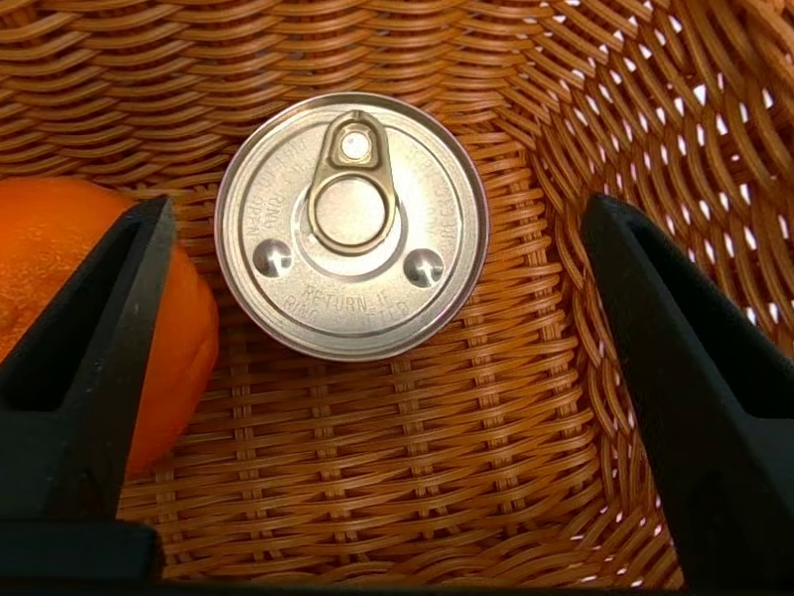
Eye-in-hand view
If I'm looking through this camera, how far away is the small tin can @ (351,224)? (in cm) Looks like 17 cm.
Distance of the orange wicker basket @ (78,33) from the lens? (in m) About 0.16 m from the camera.
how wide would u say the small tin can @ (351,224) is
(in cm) About 8 cm, judging by the image.
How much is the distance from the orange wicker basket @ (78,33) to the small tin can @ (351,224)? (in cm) About 8 cm, straight-line.
